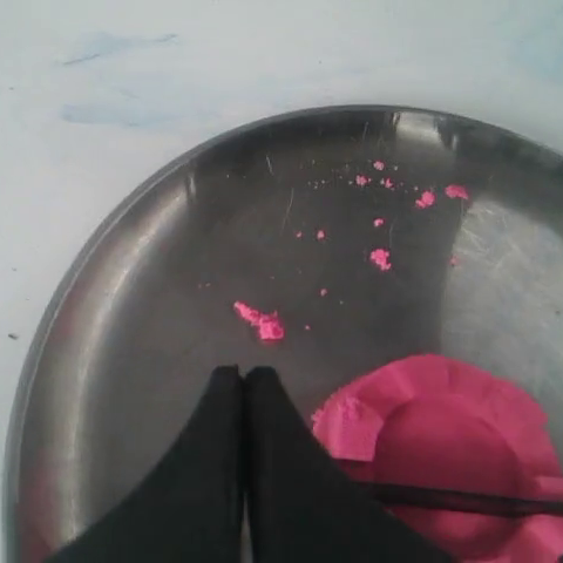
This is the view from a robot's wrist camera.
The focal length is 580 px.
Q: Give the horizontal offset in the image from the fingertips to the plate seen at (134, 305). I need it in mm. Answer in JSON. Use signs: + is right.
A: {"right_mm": -35}
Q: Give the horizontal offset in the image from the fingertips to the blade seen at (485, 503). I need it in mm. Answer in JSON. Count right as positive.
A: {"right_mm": 61}
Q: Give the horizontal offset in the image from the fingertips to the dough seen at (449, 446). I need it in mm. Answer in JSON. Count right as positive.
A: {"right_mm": 55}
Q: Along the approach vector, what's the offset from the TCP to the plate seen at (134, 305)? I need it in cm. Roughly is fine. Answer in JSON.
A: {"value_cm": 7}
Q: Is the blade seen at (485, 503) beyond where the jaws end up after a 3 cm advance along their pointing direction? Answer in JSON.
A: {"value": false}
